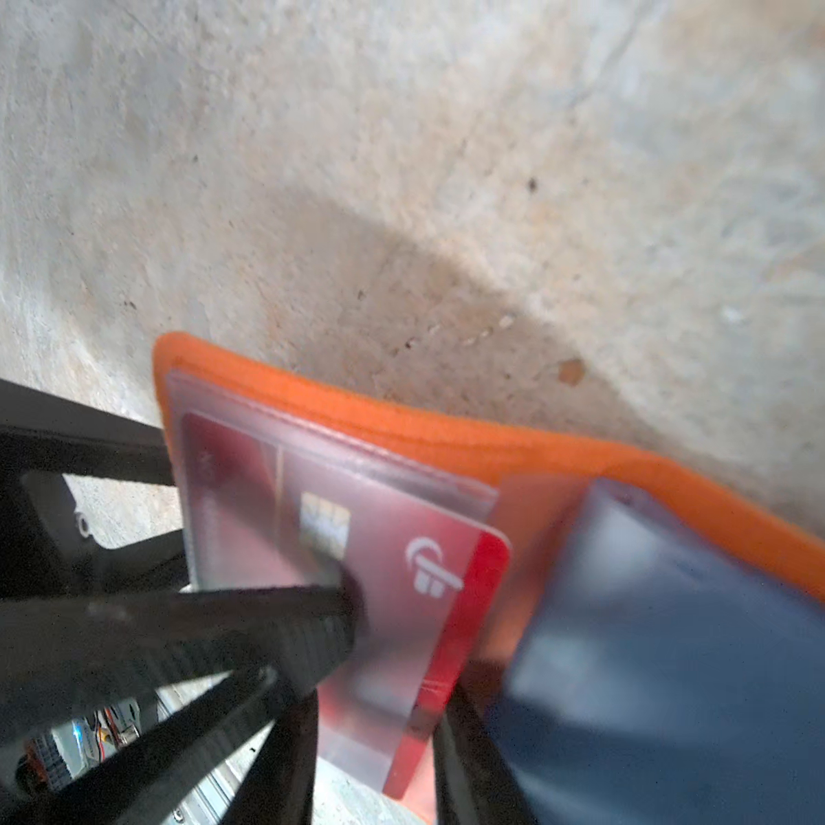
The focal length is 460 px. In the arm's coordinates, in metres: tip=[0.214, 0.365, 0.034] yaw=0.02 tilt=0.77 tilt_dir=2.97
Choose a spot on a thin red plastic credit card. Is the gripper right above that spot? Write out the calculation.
Thin red plastic credit card: at (416, 629)
Going straight down, the gripper lands at: (362, 709)
Error right in the picture ≈ 0.015 m
Error up in the picture ≈ 0.028 m
Picture right, in the arm's axes = (cos(yaw), sin(yaw)) = (cos(0.02), sin(0.02)) = (1.000, 0.020)
Picture up, in the arm's axes = (-sin(yaw), cos(yaw)) = (-0.020, 1.000)
Move = error right × picture right + error up × picture up = 0.015 × (1.000, 0.020) + 0.028 × (-0.020, 1.000) = (0.014, 0.028) m
Goal = tip + move = (0.214, 0.365) + (0.014, 0.028) = (0.228, 0.393) m
Length of the move = √(0.014² + 0.028²) = 0.031 m
Lined up (within 0.02 m)? 0.031 ≥ 0.02, so no
